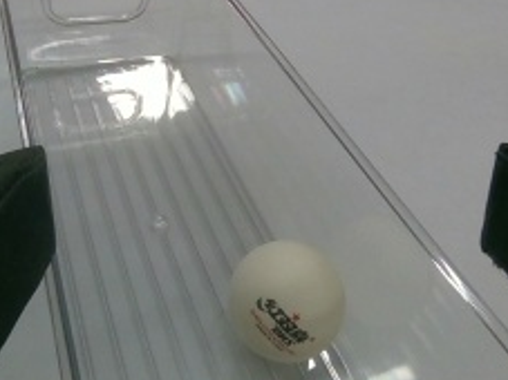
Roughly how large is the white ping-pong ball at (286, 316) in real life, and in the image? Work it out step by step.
True size ~ 4.0 cm
Opposite edges: (286, 240), (286, 363)
Apparent size = 363 - 240 = 123 px
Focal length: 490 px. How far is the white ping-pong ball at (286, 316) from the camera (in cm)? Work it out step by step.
Depth = focal length * true size / apparent size = 490 * 4.0 / 123 = 15.9 cm
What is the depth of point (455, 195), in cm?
25.8
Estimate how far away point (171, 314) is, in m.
0.188
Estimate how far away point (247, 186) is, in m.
0.240
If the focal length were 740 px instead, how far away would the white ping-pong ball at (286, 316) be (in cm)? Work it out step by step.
Depth = focal length * true size / apparent size = 740 * 4.0 / 123 = 24.1 cm
